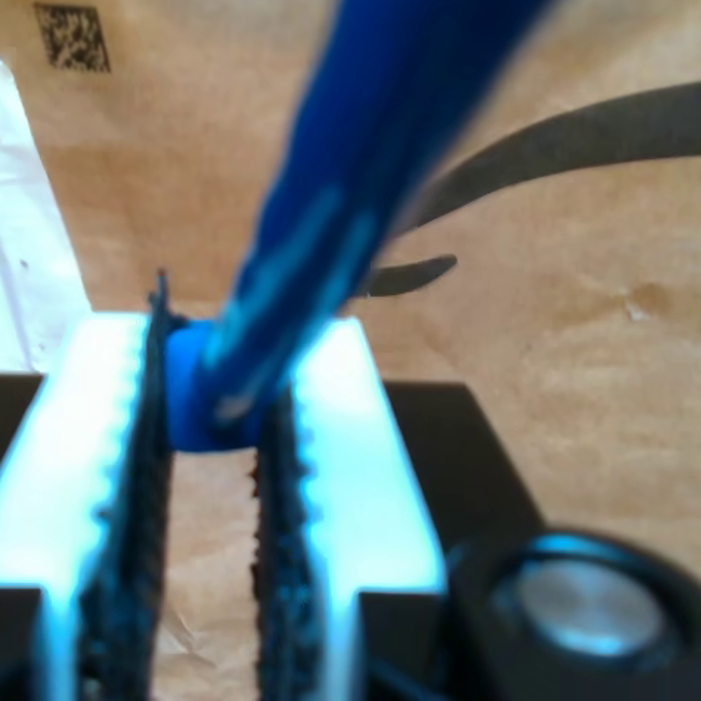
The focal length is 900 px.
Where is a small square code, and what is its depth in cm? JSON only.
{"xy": [74, 34], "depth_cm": 25.7}
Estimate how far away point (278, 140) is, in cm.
26.8
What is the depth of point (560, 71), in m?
0.25
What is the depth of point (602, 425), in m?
0.32
